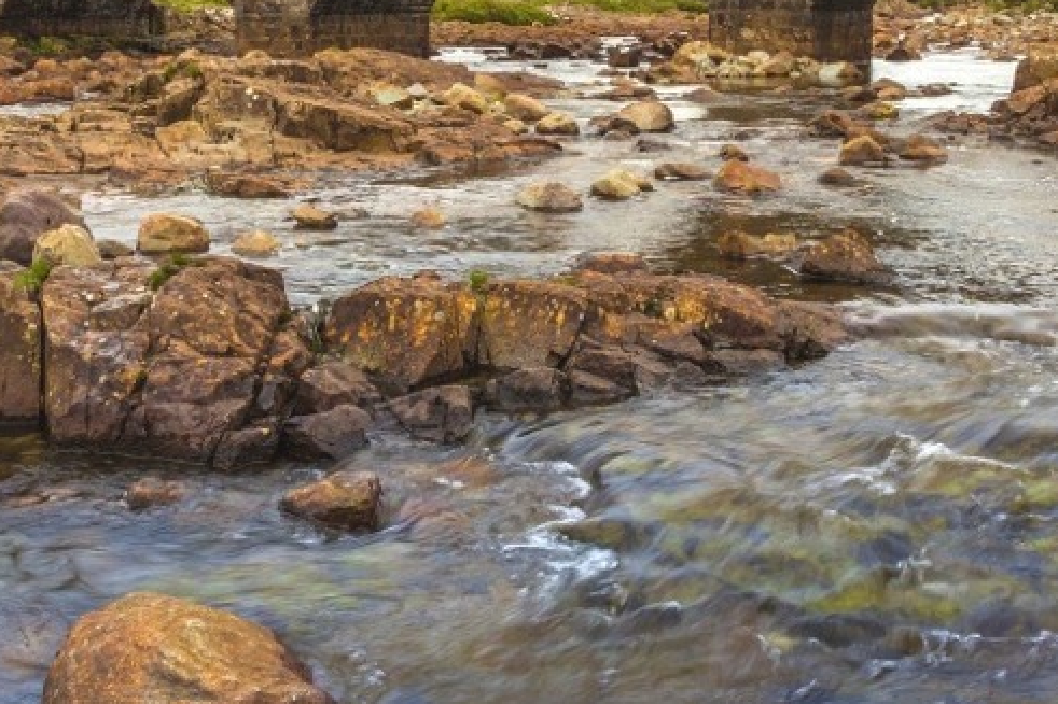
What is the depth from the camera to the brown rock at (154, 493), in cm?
672.7
